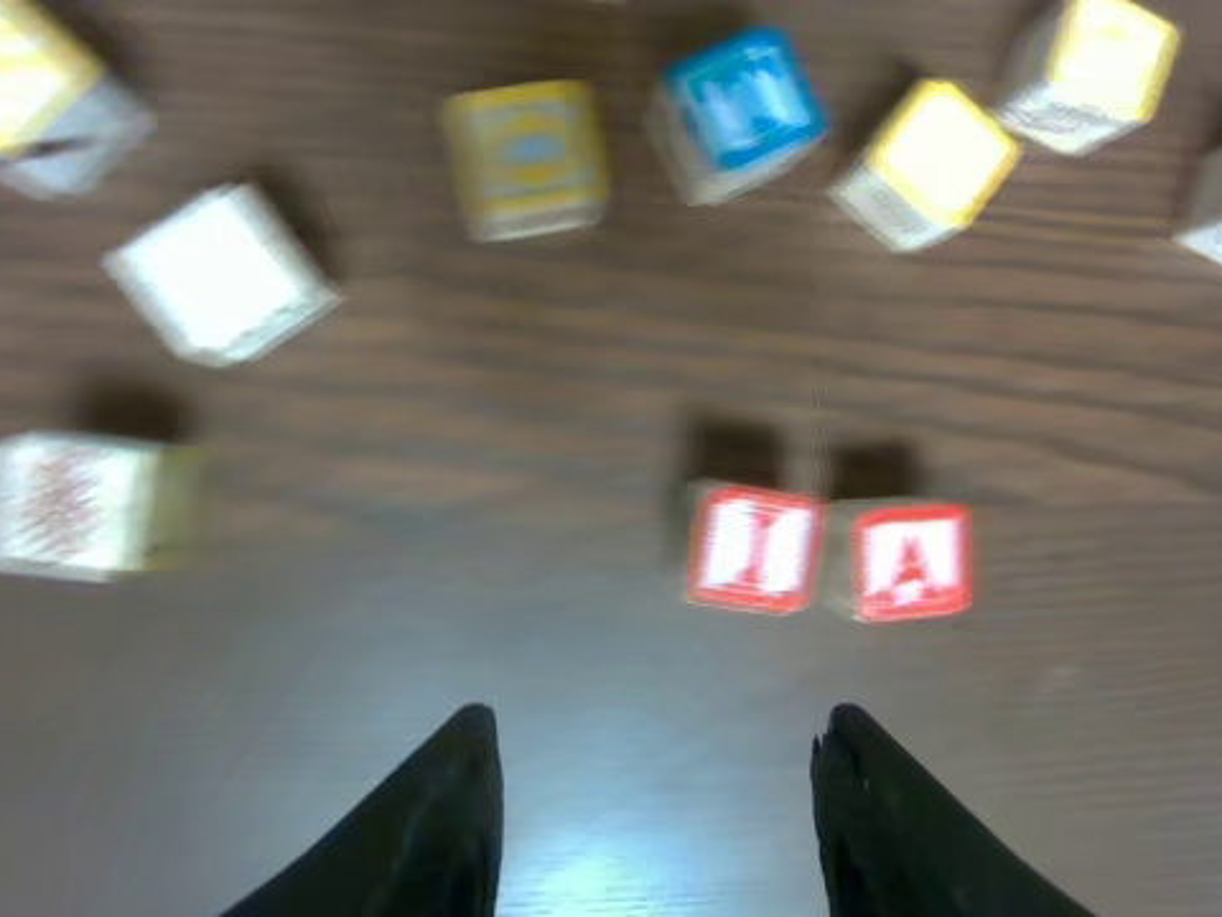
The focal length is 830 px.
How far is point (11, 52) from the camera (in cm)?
18.4
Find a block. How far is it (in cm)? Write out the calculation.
Location: (915, 189)
Edge pixels: (880, 132), (976, 212)
Size in the image = √((976 - 880)² + (212 - 132)²) = 125 px
Actual size ≈ 3.3 cm
Depth = focal length · actual size / size in the image = 830 · 3.3 / 125 = 21.9 cm
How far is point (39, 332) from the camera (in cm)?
21.5
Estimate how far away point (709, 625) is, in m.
0.243
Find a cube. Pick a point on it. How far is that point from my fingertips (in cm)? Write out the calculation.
Where the fingertips would meet: pixel (644, 752), depth ≈ 9.5 cm
Cube: pixel (1090, 59), depth ≈ 22.3 cm
Ahead = object depth - fingertip depth = 22.3 - 9.5 = 12.8 cm
Right of the fingertips ≈ 12.0 cm
Down from the fingertips ≈ -14.2 cm
Total distance = √(ahead² + right² + down²) = √(12.8² + 12.0² + (-14.2)²) = 22.6 cm
